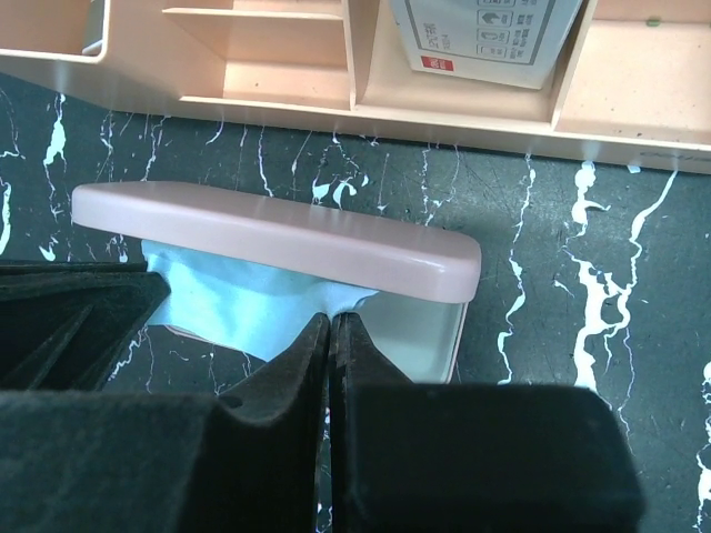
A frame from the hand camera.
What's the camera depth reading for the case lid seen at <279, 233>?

Approximately 14.6 centimetres.

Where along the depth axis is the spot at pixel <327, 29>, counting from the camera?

I'd estimate 16.8 centimetres.

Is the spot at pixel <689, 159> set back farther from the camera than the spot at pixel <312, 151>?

No

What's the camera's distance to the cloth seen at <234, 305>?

About 18.2 centimetres from the camera.

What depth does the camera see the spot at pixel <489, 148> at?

Roughly 20.6 centimetres from the viewpoint.

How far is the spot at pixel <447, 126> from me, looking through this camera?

I'd estimate 17.6 centimetres.

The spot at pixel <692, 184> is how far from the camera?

The depth is 19.0 centimetres.

